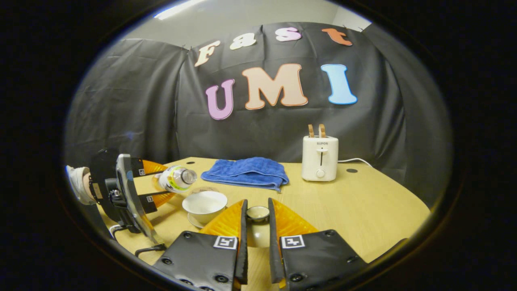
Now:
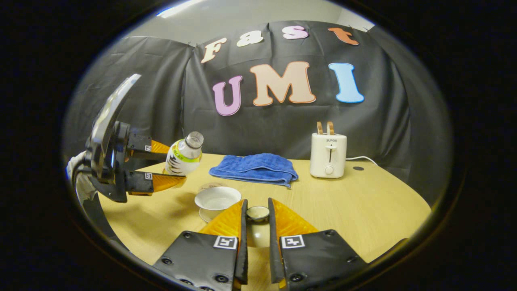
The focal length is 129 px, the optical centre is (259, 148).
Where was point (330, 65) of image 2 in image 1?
[323, 67]
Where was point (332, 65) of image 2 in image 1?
[324, 67]
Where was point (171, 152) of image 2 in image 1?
moved
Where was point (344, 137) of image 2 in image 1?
[335, 140]
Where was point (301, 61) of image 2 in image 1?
[293, 63]
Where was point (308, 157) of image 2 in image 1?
[300, 161]
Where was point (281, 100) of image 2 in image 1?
[273, 103]
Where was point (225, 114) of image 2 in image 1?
[218, 118]
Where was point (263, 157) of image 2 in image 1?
[255, 161]
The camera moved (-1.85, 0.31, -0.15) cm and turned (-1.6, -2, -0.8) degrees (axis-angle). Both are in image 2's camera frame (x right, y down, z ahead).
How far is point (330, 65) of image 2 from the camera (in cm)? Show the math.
Match in image 1: (323, 67)
Lens distortion: too large to triangulate
Depth ≈ 51.4 cm
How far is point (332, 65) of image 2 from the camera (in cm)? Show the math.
Match in image 1: (324, 67)
Lens distortion: too large to triangulate
Depth ≈ 50.8 cm
